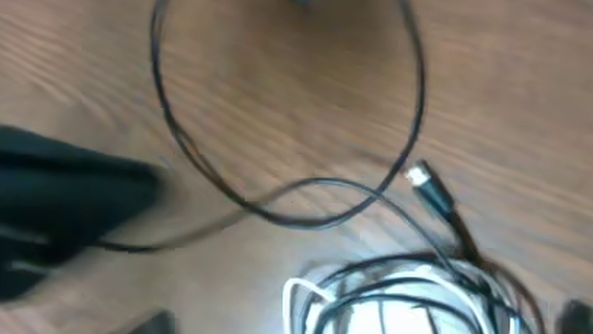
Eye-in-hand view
Question: How much more remote from the camera is the surface at (401, 73) than the surface at (587, 321)? Reply in plain English.
Answer: The distance from the camera to the surface at (401, 73) exceeds that to the surface at (587, 321) by 264 millimeters.

Question: How much more remote from the camera is the surface at (255, 168) than the surface at (143, 197)? Reply in plain English.
Answer: The distance from the camera to the surface at (255, 168) exceeds that to the surface at (143, 197) by 173 millimeters.

Question: Measure the surface at (255, 168) to the surface at (485, 102), straight line. Reply in plain English.
Answer: The 3D distance between the surface at (255, 168) and the surface at (485, 102) comes to 192 millimeters.

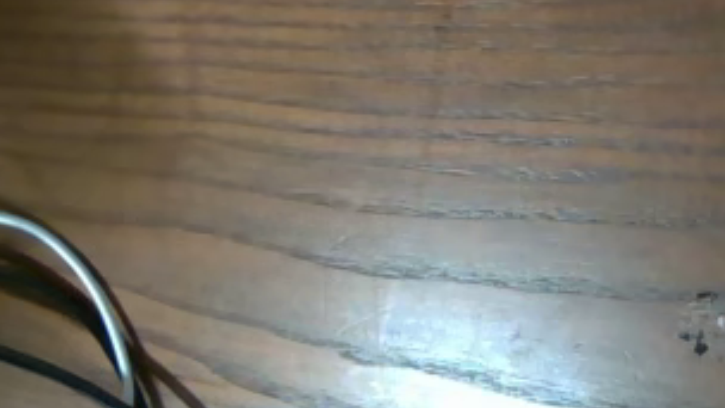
Question: How much more remote from the camera is the surface at (220, 44) than the surface at (580, 170)? Reply in plain English.
Answer: The distance from the camera to the surface at (220, 44) exceeds that to the surface at (580, 170) by 28 millimeters.

Question: How much more remote from the camera is the surface at (191, 156) than the surface at (482, 118)? Reply in plain English.
Answer: The distance from the camera to the surface at (191, 156) exceeds that to the surface at (482, 118) by 33 millimeters.

Question: Measure the surface at (191, 156) to the surface at (287, 15), straight line. Reply in plain English.
Answer: The 3D distance between the surface at (191, 156) and the surface at (287, 15) comes to 48 millimeters.

